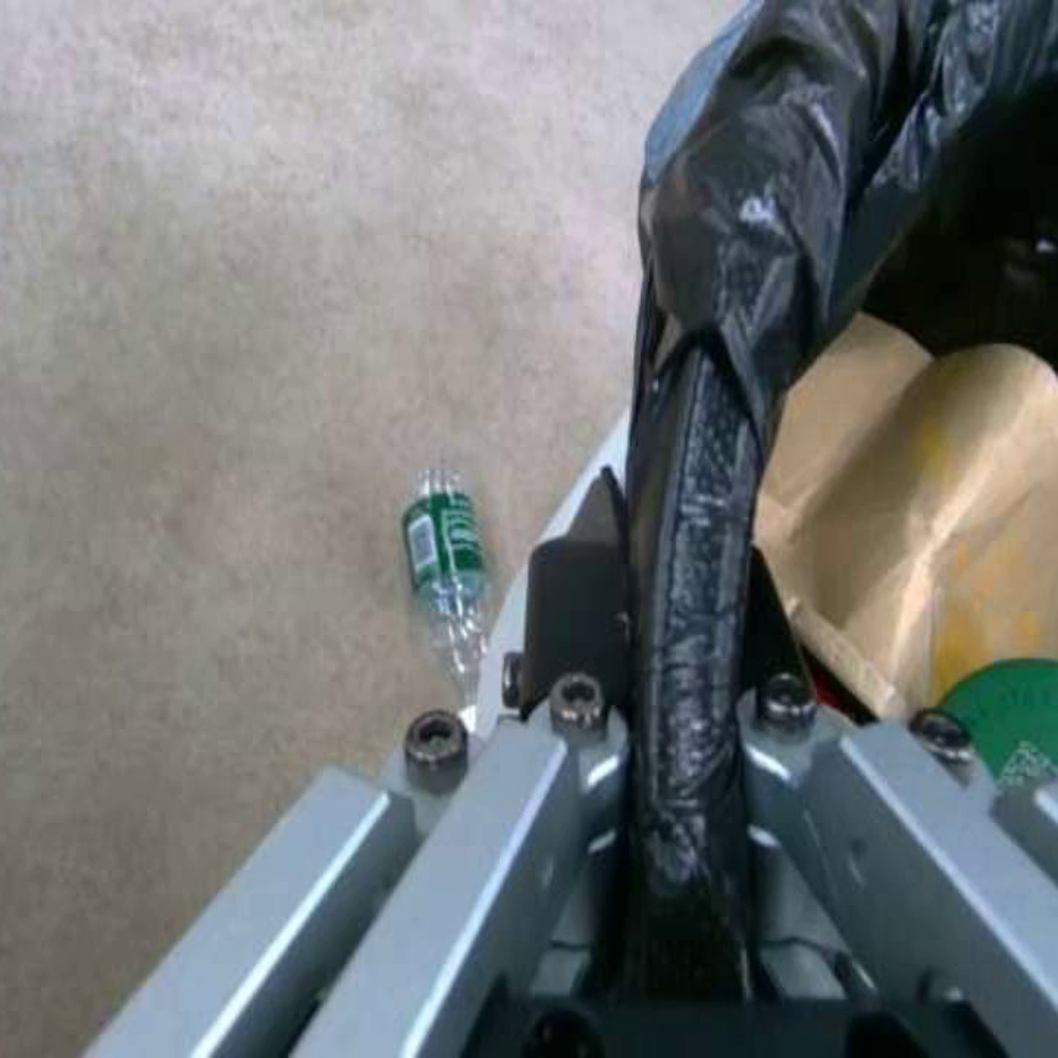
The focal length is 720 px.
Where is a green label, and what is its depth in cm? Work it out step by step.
Pixel: (444, 567)
Opposite edges: (406, 546), (478, 532)
Size in pixels = sqrt((478 - 406)**2 + (546 - 532)**2) = 73 px
Actual size ~ 5.8 cm
Distance = focal length * actual size / size in pixels = 720 * 5.8 / 73 = 57.2 cm
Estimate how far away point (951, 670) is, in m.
0.15
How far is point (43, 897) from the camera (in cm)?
42.9
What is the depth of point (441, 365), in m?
0.71
